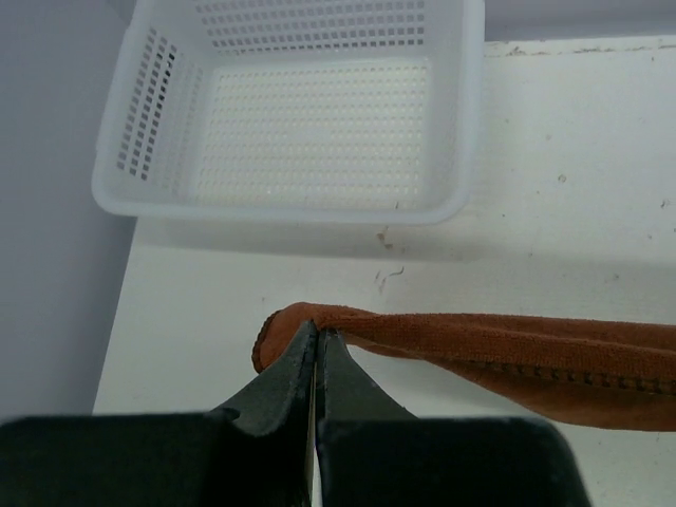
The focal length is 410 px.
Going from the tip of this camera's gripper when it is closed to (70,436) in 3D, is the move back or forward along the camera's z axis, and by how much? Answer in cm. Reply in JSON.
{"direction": "back", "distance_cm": 11.6}

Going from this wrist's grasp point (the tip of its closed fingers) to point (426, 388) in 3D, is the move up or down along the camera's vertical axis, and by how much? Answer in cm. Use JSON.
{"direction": "down", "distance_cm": 9.7}

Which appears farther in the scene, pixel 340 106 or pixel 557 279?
pixel 340 106

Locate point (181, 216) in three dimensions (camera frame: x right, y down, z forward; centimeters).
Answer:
(-14.2, -3.6, 35.6)

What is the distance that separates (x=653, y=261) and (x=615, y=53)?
21.7cm

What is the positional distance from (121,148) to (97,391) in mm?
263

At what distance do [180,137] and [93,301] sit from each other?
21.7cm

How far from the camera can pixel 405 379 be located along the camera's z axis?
386 mm

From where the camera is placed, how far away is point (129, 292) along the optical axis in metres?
0.468

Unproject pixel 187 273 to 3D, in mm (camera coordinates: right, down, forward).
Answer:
(-176, 18, 458)

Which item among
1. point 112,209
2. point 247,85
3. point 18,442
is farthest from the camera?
point 247,85

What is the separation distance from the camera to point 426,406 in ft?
1.236

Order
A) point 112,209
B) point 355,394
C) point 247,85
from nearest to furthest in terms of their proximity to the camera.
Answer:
point 355,394 → point 112,209 → point 247,85

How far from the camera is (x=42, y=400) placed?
1.416 feet

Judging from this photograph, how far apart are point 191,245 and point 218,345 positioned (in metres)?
0.119

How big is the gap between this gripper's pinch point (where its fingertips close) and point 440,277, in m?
0.272

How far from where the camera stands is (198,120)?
493mm

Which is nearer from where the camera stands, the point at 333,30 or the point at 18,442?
the point at 18,442

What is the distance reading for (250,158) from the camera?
0.472 meters

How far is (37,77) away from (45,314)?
23.9 cm

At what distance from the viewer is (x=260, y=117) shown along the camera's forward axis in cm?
48.3

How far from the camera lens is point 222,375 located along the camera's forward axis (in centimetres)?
42.3

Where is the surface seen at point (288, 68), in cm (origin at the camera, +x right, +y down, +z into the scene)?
(-6.7, -22.6, 49.0)

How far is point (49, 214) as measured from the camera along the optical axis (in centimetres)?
42.4

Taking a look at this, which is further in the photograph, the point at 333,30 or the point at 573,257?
the point at 333,30

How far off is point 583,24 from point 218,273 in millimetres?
469

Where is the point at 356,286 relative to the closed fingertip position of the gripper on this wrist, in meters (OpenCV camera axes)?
(0.020, 0.006, 0.267)
